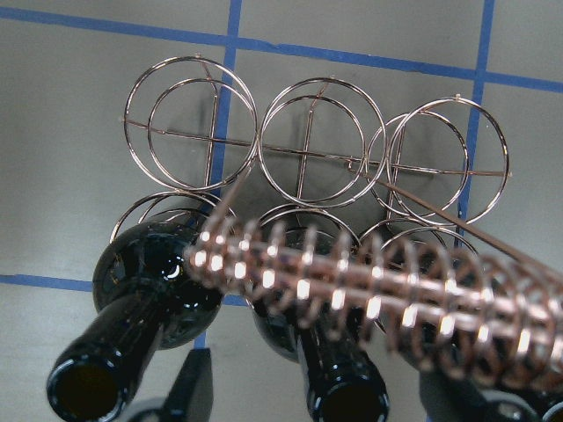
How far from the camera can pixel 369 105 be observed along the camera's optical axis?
0.383 metres

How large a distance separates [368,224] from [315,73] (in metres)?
0.151

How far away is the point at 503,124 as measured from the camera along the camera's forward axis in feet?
1.286

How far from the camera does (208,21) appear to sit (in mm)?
369

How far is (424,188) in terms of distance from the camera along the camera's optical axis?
392 mm

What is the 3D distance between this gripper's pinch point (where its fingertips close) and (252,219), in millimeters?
235

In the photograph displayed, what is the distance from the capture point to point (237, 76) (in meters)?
0.358

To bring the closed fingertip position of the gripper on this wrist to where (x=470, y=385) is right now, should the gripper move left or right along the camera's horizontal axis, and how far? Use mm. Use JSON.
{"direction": "right", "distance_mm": 41}

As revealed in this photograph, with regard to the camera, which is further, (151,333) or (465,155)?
(465,155)

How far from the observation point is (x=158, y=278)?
0.652ft

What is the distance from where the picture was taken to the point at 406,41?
381 millimetres

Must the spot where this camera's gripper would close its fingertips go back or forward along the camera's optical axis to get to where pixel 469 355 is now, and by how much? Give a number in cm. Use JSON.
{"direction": "back", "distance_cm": 2.9}

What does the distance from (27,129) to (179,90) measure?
0.466 ft

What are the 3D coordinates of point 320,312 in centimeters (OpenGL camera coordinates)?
(1.6, -4.8, -18.7)

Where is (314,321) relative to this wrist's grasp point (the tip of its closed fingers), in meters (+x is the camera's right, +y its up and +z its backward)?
(0.002, 0.010, -0.021)

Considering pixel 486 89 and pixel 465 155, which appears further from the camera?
pixel 486 89

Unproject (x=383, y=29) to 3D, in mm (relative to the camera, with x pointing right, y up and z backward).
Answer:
(90, 167, -379)

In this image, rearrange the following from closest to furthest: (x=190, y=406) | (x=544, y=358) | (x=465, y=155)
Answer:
(x=544, y=358)
(x=190, y=406)
(x=465, y=155)

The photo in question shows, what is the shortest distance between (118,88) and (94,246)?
14.7 cm

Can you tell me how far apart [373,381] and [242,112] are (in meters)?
0.289

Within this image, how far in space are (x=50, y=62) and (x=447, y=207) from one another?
0.386 m

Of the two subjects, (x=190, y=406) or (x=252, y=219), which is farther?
(x=252, y=219)

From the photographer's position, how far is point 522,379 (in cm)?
8.3

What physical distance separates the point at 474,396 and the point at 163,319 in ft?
0.410

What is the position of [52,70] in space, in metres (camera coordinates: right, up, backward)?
(-0.211, 0.124, -0.364)

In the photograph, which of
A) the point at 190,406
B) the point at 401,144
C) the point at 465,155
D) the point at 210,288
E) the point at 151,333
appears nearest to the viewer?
the point at 190,406

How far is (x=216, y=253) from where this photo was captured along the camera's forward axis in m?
0.069
